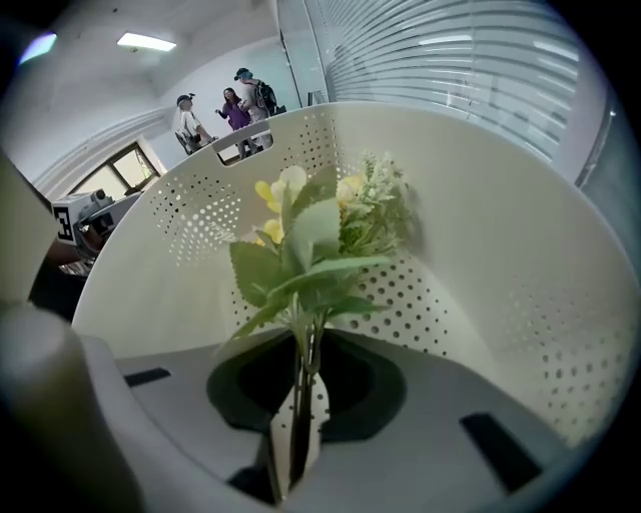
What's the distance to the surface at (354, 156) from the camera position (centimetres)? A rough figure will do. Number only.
16
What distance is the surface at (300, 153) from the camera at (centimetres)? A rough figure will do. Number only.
18
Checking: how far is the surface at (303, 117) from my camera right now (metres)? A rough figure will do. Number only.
0.15
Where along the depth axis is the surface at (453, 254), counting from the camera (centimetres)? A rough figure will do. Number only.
10
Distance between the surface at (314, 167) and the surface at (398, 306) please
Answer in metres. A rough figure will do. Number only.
0.21
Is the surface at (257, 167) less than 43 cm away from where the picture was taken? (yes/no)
Yes.
